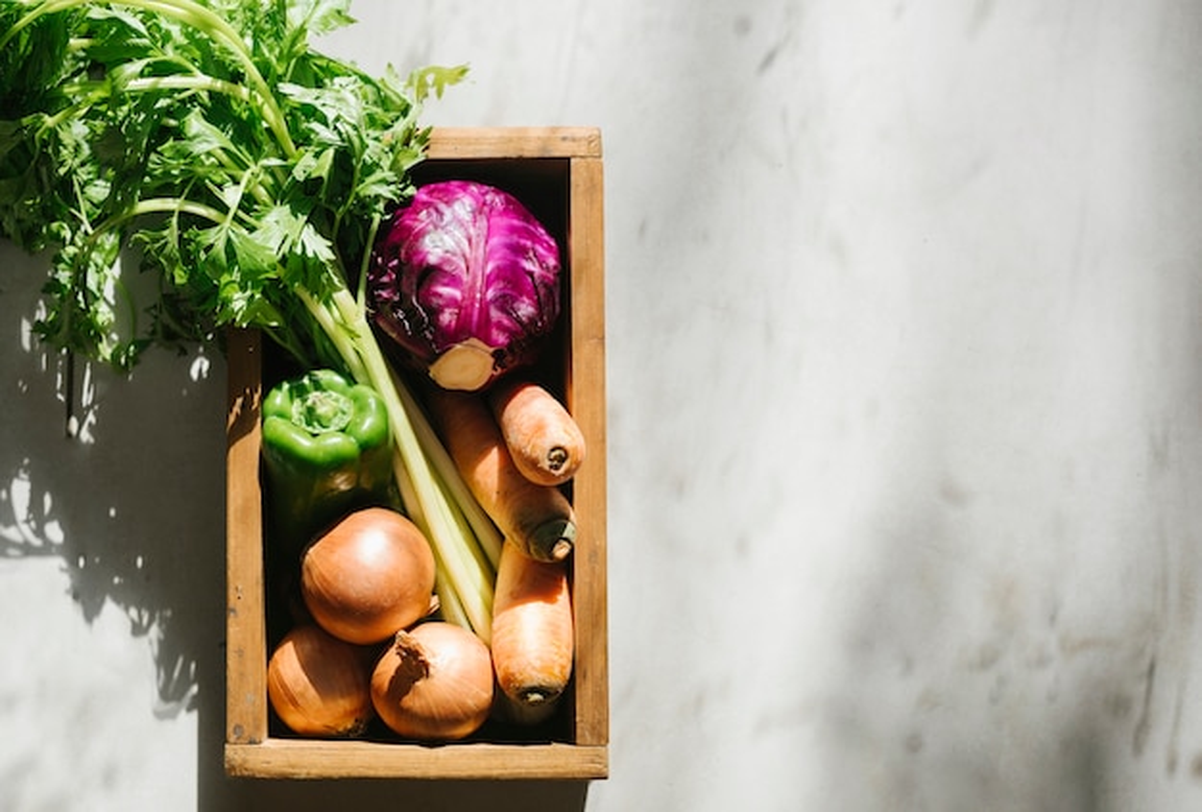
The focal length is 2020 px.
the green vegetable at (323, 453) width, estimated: 7.6 cm
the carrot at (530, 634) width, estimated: 4.7 cm
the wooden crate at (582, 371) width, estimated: 22.7 cm
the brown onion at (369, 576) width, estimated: 7.9 cm
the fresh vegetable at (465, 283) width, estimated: 11.2 cm
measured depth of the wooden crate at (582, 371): 119.0 cm
